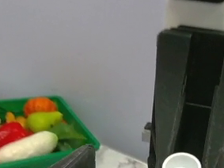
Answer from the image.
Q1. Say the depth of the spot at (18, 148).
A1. ~0.664 metres

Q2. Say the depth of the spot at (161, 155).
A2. ~0.180 metres

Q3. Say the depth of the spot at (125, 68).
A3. ~0.814 metres

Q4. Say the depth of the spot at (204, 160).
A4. ~0.171 metres

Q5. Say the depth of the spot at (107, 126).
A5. ~0.893 metres

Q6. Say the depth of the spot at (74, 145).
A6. ~0.737 metres

